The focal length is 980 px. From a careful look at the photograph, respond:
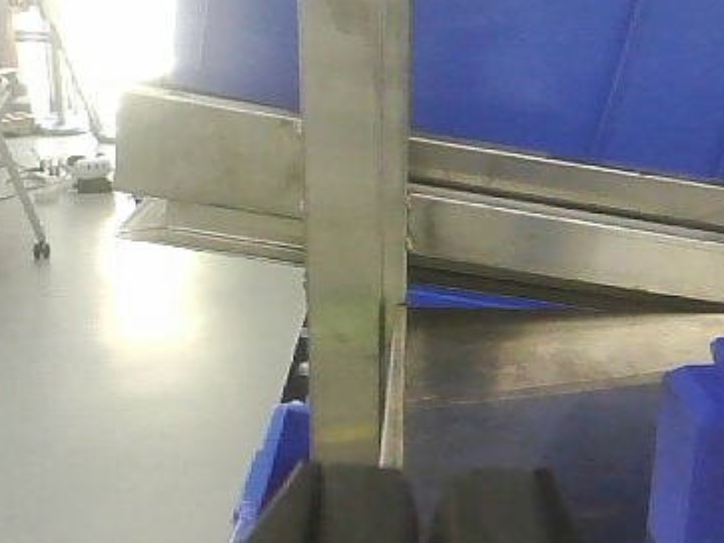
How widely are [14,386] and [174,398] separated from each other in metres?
0.381

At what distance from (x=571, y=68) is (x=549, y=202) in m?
0.116

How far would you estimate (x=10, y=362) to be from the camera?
7.867 ft

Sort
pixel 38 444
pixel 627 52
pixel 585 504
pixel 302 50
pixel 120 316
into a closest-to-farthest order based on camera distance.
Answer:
pixel 585 504 < pixel 302 50 < pixel 627 52 < pixel 38 444 < pixel 120 316

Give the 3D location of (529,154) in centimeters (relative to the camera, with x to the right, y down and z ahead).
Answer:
(11.3, -7.8, 65.9)

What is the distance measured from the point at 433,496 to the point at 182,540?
1.367 meters

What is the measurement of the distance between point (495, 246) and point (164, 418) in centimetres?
159.5

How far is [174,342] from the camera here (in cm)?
250.3

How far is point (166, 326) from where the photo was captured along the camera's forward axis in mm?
2597

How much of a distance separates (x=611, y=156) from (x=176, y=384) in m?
1.687

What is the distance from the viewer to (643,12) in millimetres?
697

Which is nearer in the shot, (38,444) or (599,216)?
(599,216)

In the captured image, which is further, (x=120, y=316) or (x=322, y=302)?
(x=120, y=316)

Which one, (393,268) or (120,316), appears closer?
(393,268)

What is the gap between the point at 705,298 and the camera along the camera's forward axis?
63.5 cm

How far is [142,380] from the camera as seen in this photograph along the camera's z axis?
89.67 inches

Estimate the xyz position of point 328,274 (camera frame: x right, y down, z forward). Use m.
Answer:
(-0.021, 0.002, 0.614)

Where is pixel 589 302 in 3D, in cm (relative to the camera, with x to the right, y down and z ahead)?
(14.9, 2.0, 63.9)

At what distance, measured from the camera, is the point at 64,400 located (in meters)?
2.191

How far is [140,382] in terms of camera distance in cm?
226.6

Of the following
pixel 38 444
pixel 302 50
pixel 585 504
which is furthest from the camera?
pixel 38 444

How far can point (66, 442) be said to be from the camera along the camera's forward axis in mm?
2004

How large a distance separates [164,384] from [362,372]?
5.592 feet
